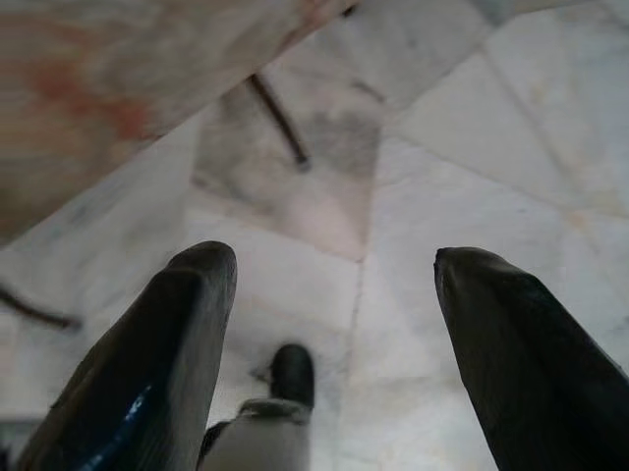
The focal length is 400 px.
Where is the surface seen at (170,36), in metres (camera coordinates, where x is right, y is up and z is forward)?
(-0.126, 0.173, 0.350)

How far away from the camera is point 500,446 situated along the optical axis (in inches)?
2.79

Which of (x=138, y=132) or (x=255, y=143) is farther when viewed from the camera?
(x=255, y=143)

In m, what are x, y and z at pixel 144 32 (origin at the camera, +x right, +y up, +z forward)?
(-0.140, 0.165, 0.328)

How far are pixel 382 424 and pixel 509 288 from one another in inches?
25.37

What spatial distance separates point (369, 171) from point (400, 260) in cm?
16.4

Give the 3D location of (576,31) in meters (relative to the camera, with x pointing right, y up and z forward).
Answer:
(0.571, 0.430, 0.847)

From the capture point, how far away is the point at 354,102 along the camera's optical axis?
2.326 feet

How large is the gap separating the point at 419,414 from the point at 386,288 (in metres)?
0.208

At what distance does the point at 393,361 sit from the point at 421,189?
0.294 metres

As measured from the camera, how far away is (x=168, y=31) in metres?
0.344

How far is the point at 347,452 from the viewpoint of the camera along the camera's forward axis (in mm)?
631

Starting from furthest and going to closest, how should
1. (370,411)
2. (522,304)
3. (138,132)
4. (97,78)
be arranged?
(370,411) → (138,132) → (97,78) → (522,304)

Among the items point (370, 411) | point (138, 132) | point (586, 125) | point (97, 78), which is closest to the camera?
point (97, 78)

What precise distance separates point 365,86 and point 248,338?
1.605 feet

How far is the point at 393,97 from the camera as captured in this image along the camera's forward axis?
71.4 cm

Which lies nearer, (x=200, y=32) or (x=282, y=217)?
(x=200, y=32)

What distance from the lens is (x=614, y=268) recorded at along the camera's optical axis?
0.669m

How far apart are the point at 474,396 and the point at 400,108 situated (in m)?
0.689

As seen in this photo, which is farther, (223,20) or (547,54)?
(547,54)

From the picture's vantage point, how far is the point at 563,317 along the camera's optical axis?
0.212ft

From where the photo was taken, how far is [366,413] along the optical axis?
2.091 ft

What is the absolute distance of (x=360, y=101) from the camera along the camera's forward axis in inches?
27.95
